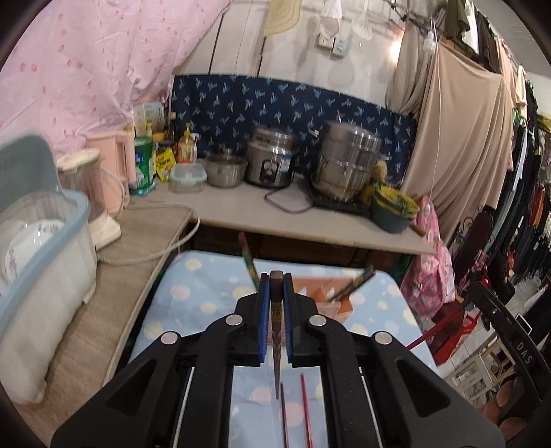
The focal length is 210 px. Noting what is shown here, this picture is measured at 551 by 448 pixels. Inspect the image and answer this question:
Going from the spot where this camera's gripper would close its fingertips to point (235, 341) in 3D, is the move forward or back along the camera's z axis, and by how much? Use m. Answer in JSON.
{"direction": "back", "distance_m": 0.060}

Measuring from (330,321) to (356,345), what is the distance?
15mm

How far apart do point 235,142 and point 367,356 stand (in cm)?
119.7

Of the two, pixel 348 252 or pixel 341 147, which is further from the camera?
pixel 348 252

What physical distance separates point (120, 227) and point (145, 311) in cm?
22.4

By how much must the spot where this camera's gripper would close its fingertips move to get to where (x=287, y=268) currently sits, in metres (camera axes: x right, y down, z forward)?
(0.031, 0.091, 0.454)

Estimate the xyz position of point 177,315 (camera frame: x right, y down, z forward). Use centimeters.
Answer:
(-20.8, 19.4, 38.3)

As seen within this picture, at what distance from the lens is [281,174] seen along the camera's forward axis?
0.922 meters

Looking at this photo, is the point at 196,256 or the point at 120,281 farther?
the point at 196,256

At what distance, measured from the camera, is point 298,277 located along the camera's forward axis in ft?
1.190

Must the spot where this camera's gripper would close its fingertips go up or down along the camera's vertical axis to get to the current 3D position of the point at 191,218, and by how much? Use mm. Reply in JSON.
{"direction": "up", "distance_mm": 51}

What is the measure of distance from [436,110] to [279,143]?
968 millimetres

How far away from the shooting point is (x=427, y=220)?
0.967 meters

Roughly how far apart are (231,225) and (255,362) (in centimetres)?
61.4

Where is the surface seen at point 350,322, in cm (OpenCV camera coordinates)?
(17.8, 23.7, 44.7)

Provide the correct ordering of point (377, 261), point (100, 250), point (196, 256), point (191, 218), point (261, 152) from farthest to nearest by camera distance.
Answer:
point (377, 261) > point (261, 152) > point (191, 218) > point (196, 256) > point (100, 250)

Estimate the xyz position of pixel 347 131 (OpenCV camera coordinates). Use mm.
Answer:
(279, -358, 740)

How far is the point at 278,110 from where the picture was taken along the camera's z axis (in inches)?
39.55

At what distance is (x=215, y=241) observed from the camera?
32.63 inches

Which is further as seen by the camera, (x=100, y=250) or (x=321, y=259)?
(x=321, y=259)

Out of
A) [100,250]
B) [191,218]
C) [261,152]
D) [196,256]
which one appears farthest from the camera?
[261,152]

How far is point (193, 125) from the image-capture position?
105.7cm

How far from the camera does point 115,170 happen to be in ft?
1.532

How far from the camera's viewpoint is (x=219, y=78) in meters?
0.896

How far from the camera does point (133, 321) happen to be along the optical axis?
289 mm

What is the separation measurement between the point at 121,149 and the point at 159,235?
0.278m

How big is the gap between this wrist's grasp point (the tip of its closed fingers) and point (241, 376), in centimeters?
30.1
